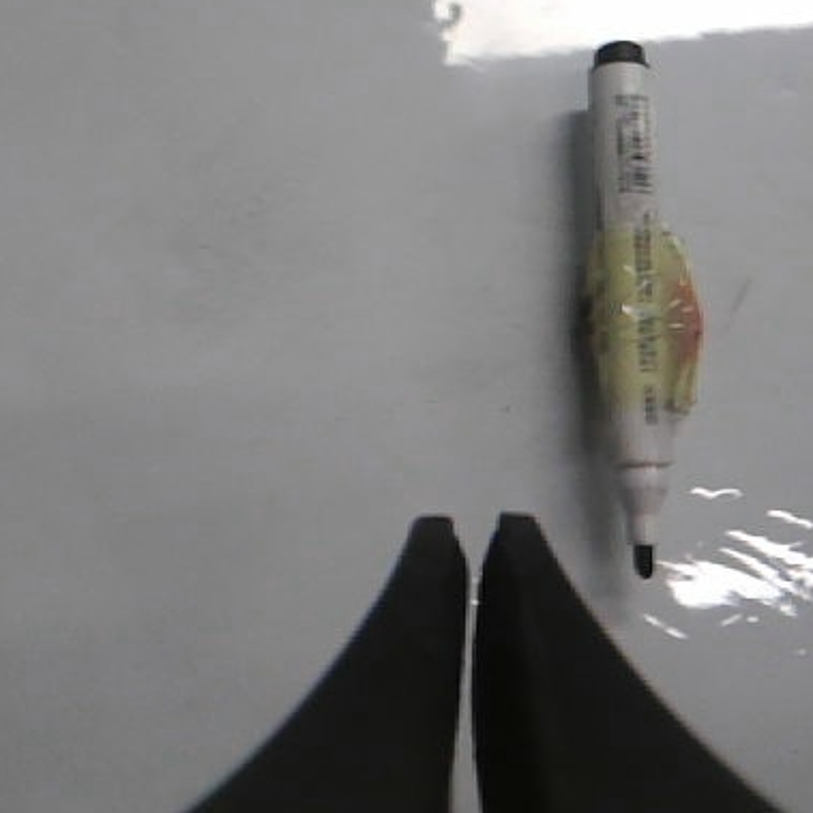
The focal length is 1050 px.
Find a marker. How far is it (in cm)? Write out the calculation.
Location: (646, 312)
Edges: (622, 41), (661, 509)
Span in pixels = sqrt((661 - 622)^2 + (509 - 41)^2) = 470 px
True span: about 11.2 cm
Distance from the camera = focal length * true span / span in pixels = 1050 * 11.2 / 470 = 25.0 cm
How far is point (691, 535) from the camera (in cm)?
26.3
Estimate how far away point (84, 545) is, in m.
0.254
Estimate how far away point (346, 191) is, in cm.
27.2
